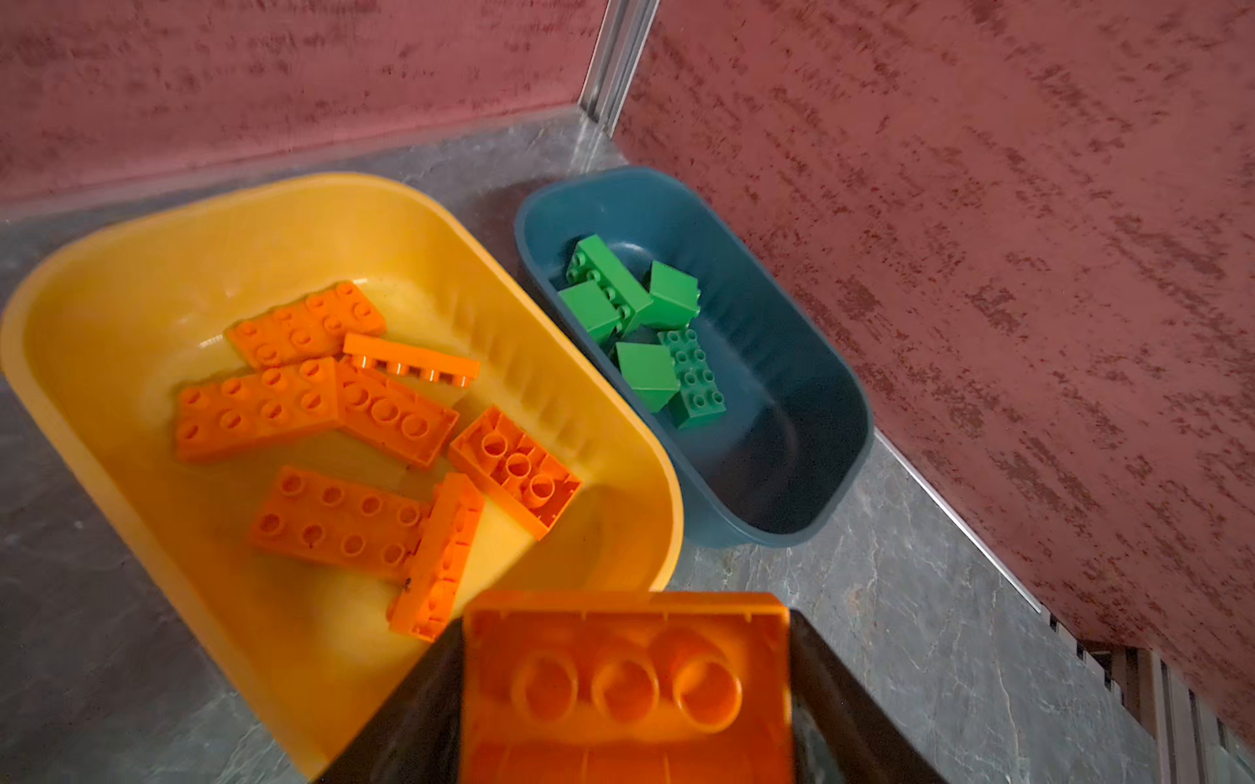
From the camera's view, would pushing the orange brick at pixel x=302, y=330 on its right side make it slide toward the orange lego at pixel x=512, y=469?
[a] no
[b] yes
a

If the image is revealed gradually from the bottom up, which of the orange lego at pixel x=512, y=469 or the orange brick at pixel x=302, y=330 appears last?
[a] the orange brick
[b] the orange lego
a

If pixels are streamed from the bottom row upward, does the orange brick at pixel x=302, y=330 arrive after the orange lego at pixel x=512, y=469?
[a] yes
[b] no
a

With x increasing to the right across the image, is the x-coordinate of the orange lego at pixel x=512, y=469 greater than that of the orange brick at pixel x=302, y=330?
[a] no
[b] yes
b

